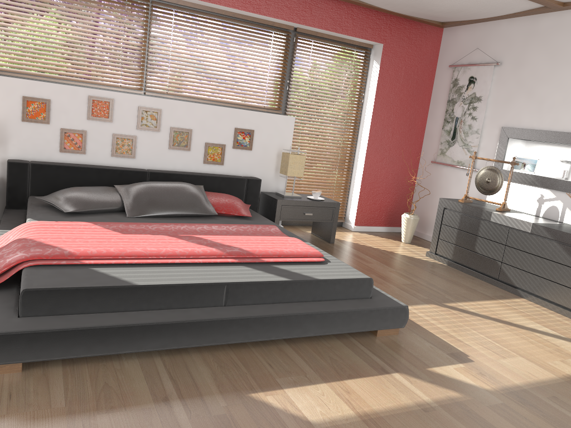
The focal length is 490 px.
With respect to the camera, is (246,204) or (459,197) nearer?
(246,204)

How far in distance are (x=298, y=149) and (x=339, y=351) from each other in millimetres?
3142

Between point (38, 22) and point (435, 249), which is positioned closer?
point (38, 22)

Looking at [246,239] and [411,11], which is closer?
[246,239]

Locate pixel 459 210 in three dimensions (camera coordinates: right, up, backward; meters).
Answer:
(1.64, 0.03, -4.65)

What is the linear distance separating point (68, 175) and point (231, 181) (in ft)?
4.62

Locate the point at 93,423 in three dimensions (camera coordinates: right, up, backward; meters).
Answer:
(-0.69, -0.75, -1.78)

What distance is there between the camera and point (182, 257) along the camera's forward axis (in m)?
2.73

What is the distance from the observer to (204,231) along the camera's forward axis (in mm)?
3383

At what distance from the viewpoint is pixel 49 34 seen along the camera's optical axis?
13.8 ft

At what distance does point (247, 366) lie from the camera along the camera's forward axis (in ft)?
7.62

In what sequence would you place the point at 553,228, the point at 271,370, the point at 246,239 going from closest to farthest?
the point at 271,370, the point at 246,239, the point at 553,228

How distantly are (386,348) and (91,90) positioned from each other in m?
3.13

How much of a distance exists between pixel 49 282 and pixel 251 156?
2915mm

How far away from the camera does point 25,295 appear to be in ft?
6.88

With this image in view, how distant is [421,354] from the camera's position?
2706 millimetres

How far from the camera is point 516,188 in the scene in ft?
15.6

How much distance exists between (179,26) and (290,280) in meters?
3.06

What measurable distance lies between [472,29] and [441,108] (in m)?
0.89

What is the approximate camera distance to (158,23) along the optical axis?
450 cm

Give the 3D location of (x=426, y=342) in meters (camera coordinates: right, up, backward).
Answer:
(0.82, -0.75, -2.87)

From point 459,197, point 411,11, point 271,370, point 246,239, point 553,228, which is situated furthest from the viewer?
point 459,197

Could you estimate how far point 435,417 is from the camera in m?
2.10
